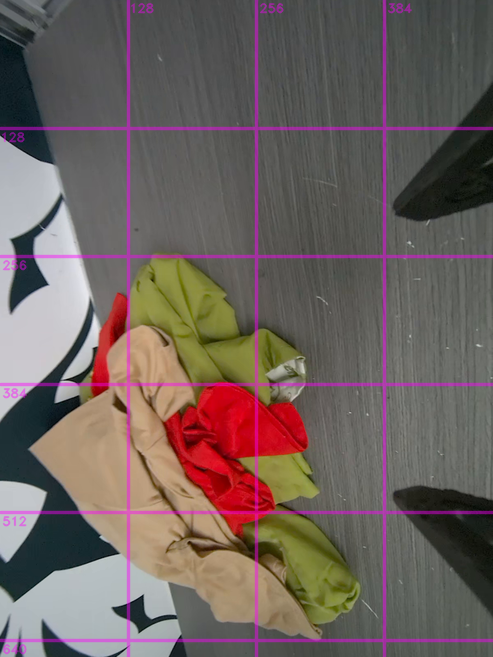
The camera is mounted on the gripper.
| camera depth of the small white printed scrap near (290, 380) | 25.2 centimetres |
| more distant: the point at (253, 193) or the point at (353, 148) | the point at (253, 193) |
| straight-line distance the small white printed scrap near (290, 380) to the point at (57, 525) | 40.2 centimetres |
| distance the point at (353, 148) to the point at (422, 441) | 23.3 centimetres |
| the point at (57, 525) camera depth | 38.2 centimetres |
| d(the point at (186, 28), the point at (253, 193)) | 14.2 centimetres |
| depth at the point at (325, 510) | 28.3 centimetres |
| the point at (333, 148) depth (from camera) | 21.3 centimetres |
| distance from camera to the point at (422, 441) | 22.4 centimetres |
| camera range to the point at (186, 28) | 25.0 centimetres |
